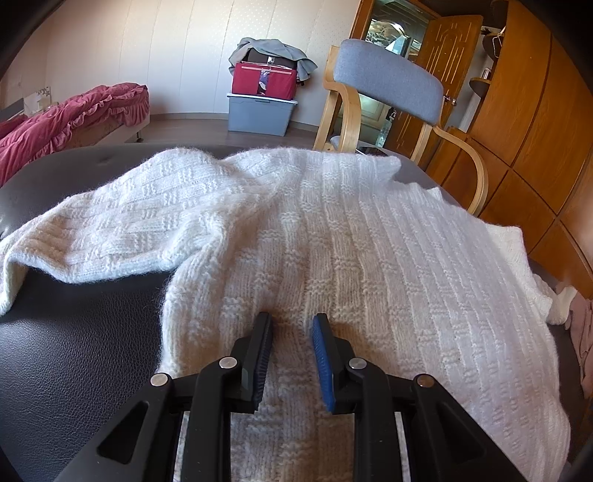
### Work out how far pixel (239, 93) is from the camera's viewpoint. Tell me briefly.
Approximately 146.1 centimeters.

### Point to a grey chair.
(386, 85)

### Roughly how much farther back than pixel (376, 247) is pixel (317, 124)? Tell me briefly.
Looks like 192.5 centimeters.

### Locate the white knit sweater and estimate the distance from the camera (cm).
(333, 237), 16.4 centimeters

